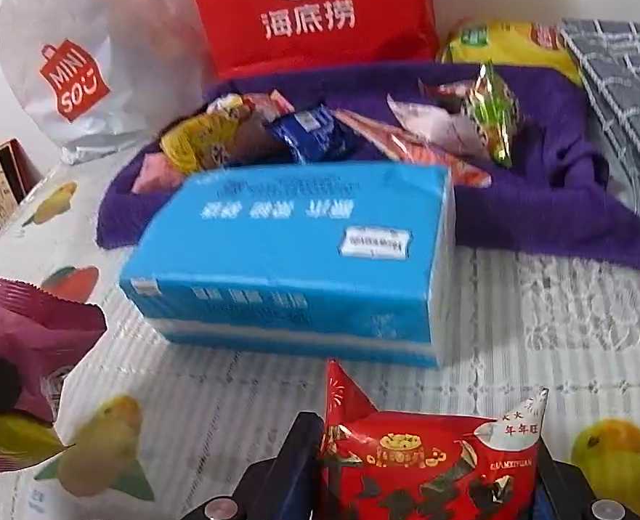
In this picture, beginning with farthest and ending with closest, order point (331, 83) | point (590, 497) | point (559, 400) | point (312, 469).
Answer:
point (331, 83)
point (559, 400)
point (312, 469)
point (590, 497)

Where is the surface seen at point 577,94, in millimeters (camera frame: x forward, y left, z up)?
(296, -196, 140)

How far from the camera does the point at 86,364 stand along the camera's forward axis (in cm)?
25.1

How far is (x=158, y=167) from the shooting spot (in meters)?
0.315

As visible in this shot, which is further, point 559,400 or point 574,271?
point 574,271

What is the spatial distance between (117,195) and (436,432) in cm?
30.7

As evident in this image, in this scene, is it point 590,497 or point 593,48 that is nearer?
point 590,497

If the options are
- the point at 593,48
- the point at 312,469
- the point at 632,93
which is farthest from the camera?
the point at 593,48

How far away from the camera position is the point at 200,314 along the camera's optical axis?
207 mm

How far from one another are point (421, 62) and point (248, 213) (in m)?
0.259

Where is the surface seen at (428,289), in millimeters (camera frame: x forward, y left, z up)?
(155, -38, -10)

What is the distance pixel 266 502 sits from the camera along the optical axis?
0.252ft

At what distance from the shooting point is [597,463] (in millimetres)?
137

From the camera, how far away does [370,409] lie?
3.73 inches

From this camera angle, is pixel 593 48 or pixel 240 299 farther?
pixel 593 48

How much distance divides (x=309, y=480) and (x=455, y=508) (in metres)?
0.034

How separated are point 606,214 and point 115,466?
0.940 ft

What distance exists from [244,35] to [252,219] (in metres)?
0.302

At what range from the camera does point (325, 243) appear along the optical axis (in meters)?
0.181

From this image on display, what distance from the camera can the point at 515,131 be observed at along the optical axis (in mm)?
274

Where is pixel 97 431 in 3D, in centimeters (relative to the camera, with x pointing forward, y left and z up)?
(21.2, 12.7, -8.7)

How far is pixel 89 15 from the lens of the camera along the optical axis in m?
0.364
